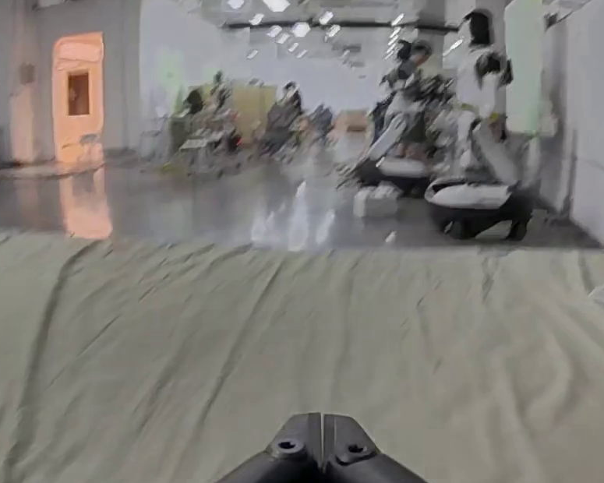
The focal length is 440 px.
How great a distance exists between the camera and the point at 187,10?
272.49 inches

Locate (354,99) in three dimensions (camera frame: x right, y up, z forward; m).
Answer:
(0.824, 2.278, 6.802)

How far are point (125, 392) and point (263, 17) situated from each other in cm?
770.0

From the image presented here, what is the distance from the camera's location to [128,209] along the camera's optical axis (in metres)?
3.85

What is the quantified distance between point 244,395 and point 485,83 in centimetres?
256.9

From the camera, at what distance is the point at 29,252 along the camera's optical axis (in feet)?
3.24

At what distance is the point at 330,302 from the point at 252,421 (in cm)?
33.1

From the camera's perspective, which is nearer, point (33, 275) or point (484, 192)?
point (33, 275)

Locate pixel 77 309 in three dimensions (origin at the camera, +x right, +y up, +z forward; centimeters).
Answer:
(-38.6, -11.8, 69.5)

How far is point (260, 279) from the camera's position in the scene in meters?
0.85

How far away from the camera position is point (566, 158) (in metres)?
3.10

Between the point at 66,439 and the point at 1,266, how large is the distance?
2.215 feet

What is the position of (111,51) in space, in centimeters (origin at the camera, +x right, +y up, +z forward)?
(-311.0, 303.6, 632.6)

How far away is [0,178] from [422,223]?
234.82 inches

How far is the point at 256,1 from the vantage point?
6.93 meters

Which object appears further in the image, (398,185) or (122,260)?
(398,185)

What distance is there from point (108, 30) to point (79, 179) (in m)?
2.73

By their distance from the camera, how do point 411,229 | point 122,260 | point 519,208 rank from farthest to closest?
point 411,229
point 519,208
point 122,260

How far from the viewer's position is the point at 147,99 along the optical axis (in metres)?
6.45

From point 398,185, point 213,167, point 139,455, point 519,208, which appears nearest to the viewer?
point 139,455

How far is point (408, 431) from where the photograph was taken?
1.426 feet

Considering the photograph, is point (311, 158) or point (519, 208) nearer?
point (519, 208)

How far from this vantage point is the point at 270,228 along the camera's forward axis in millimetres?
3262
